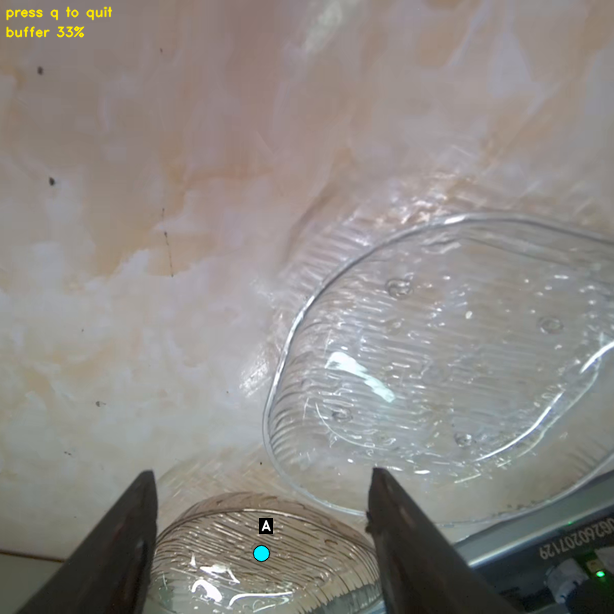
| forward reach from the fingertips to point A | 3 in |
